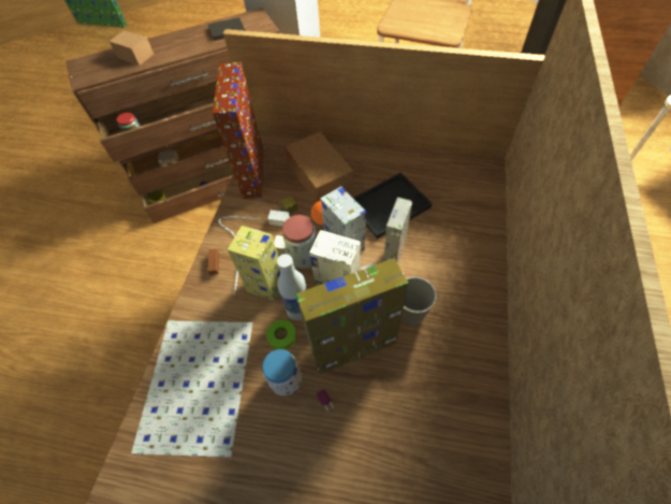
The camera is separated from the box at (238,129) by 41.1 in.
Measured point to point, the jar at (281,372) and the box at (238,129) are 23.0 in apart.
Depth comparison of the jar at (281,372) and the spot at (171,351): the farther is the spot at (171,351).
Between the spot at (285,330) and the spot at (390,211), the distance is 17.7 in.
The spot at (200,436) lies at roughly 35.8 in from the camera.
